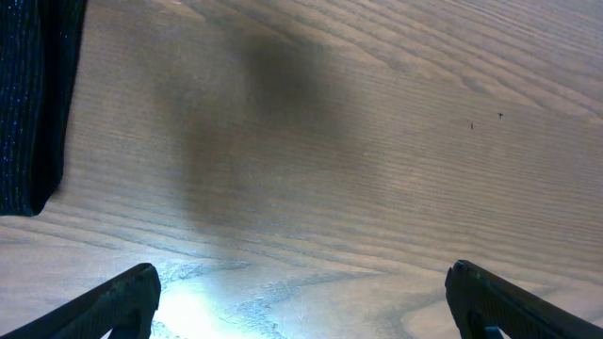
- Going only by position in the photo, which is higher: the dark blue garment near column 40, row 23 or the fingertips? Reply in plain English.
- The dark blue garment near column 40, row 23 is higher in the photo.
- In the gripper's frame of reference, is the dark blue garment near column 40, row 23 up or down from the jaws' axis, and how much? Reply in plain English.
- The up/down offset of the dark blue garment near column 40, row 23 from the tool axis, in the end effector's frame, is 71 millimetres up.
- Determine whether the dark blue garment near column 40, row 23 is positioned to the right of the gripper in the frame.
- No.
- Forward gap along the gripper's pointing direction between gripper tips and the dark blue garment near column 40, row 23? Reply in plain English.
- Along the gripper's pointing direction, the dark blue garment near column 40, row 23 lies ahead of the fingertips by 140 millimetres.
